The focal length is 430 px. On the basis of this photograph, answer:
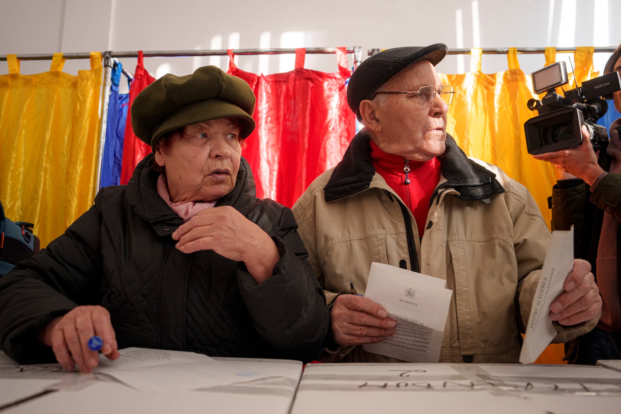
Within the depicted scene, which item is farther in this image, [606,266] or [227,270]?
[606,266]

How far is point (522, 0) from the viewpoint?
3449 millimetres

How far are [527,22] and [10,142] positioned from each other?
3774mm

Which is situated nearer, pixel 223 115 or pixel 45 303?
pixel 45 303

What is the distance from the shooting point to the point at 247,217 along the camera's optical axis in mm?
1248

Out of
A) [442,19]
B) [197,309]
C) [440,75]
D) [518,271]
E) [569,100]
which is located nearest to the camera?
[197,309]

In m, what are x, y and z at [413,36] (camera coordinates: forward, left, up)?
(3.49, -0.83, 1.39)

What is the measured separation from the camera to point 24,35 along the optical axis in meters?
3.72

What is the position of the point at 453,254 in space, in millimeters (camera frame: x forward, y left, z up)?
(1332, -445, -148)

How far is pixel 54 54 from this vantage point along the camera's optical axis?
8.34 ft

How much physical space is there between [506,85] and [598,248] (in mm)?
1143

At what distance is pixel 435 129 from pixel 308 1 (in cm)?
265

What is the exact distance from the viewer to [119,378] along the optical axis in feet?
2.26

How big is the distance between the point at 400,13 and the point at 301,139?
5.97ft

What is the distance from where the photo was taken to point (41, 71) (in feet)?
12.0

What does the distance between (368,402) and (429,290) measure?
0.49 m

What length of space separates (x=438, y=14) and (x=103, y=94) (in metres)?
2.63

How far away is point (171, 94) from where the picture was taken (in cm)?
125

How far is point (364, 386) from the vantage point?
2.23 feet

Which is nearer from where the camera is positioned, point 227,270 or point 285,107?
point 227,270

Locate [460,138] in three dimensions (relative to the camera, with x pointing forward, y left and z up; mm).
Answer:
(2336, -815, 371)

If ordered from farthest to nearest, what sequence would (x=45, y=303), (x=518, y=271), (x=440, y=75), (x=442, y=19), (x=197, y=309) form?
(x=442, y=19), (x=440, y=75), (x=518, y=271), (x=197, y=309), (x=45, y=303)

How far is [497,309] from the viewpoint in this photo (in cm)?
128
